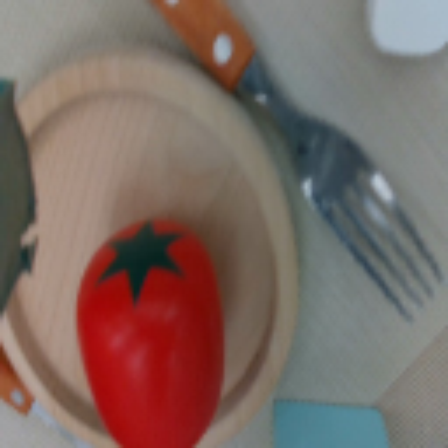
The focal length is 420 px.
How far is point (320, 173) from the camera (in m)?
0.168
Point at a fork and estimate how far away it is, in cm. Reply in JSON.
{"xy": [334, 176], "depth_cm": 16.8}
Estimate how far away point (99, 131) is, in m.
0.165
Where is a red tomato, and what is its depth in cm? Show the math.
Position in the image: (152, 334)
Opposite edges: (78, 334), (222, 334)
Apparent size = 222 - 78 = 144 px
Real size ≈ 4.9 cm
Distance from the camera = focal length * real size / apparent size = 420 * 4.9 / 144 = 14.3 cm
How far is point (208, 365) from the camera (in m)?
0.151
